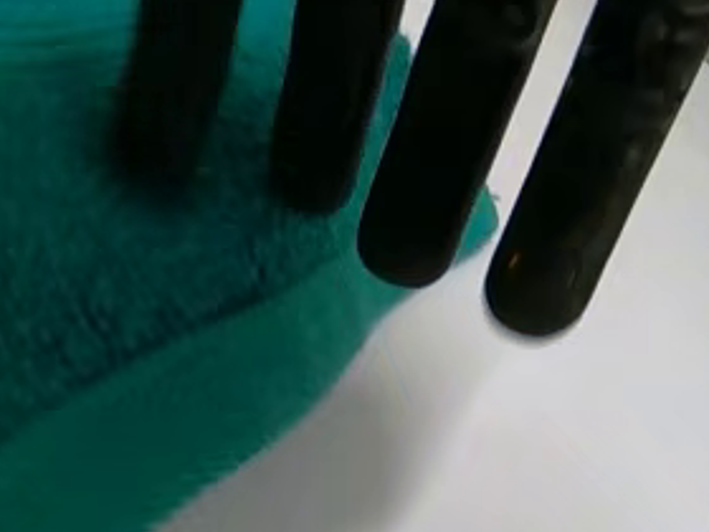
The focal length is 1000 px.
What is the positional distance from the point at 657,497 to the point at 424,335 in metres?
0.07

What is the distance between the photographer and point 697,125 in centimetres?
49.7

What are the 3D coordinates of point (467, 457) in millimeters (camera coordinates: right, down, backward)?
(22, 38, -201)

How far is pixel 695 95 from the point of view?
21.12 inches

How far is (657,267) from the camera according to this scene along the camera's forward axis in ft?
1.09

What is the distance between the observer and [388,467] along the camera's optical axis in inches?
7.19

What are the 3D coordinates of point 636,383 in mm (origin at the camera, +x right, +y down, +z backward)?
(72, 31, -269)

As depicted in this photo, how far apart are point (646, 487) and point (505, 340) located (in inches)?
1.84

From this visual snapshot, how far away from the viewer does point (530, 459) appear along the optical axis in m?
0.21

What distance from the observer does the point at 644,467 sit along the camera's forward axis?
244mm

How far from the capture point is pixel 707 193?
0.43 meters

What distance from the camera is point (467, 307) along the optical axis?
0.778 feet

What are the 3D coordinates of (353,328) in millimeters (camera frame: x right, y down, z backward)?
(-1, 12, -195)

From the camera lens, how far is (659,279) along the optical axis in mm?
327
